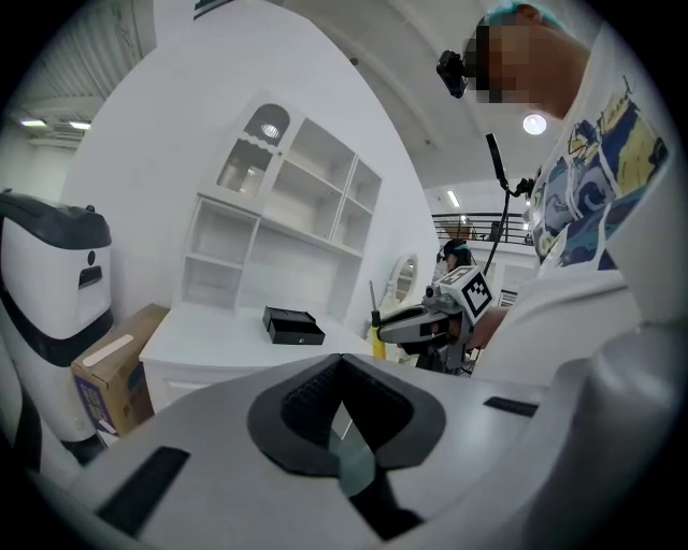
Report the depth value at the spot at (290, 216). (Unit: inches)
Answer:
Around 38.4 in.
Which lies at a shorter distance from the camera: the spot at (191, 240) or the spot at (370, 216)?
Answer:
The spot at (191, 240).
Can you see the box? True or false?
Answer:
True.
